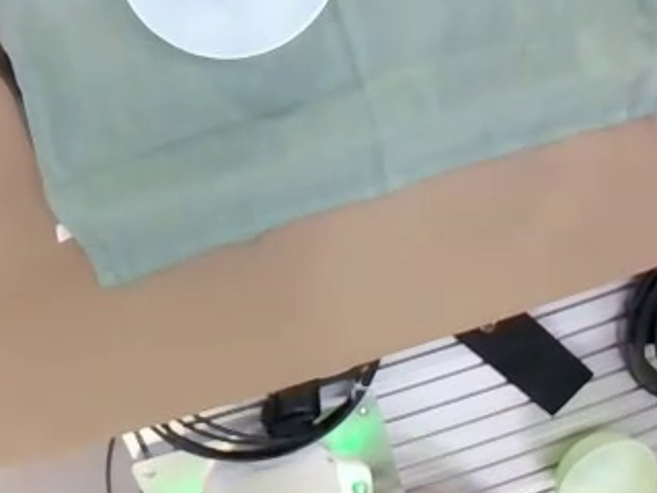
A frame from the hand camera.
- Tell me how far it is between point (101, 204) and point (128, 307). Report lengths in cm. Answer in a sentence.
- As the crow flies, point (101, 204) to point (128, 307) is 7.3 cm.
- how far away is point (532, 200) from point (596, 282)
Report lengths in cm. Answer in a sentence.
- As the crow flies, point (596, 282) to point (532, 200) is 8.7 cm.
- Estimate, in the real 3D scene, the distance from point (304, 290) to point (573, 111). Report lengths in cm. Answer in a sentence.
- Measured in 3D, the distance from point (304, 290) to point (573, 111) is 21.9 cm.
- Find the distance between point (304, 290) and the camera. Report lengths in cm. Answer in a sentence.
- The range from the camera to point (304, 290) is 49.3 cm.
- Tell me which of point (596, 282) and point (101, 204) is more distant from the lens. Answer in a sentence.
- Depth comparison of point (596, 282) and point (101, 204): the farther is point (596, 282).
